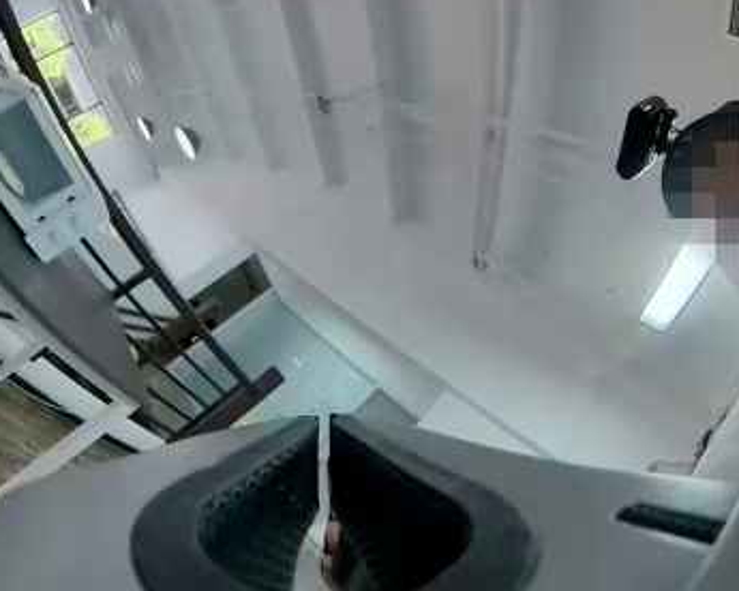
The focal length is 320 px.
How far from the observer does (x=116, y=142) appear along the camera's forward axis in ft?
18.126

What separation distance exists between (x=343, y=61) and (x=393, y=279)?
259.0cm

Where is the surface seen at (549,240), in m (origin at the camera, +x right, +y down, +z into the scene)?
(1.652, -0.468, 2.796)

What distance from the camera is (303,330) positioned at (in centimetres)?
578.1

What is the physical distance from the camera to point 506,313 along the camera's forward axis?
314.1 centimetres

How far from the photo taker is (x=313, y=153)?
181.00 inches

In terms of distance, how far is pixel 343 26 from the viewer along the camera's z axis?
2805mm

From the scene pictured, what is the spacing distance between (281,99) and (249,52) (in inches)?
36.62

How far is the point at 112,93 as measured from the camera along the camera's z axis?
5082mm

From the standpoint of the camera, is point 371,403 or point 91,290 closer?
point 91,290

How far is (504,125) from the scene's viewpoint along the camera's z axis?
2.286m

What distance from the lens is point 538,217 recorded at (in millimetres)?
2721

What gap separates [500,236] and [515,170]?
2.292 ft

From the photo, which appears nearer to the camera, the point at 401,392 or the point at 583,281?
the point at 583,281

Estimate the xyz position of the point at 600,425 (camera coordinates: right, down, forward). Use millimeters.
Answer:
(1855, 1060, 2312)

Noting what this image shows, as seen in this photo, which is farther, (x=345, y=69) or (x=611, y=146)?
(x=345, y=69)

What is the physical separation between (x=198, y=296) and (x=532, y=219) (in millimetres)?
4932
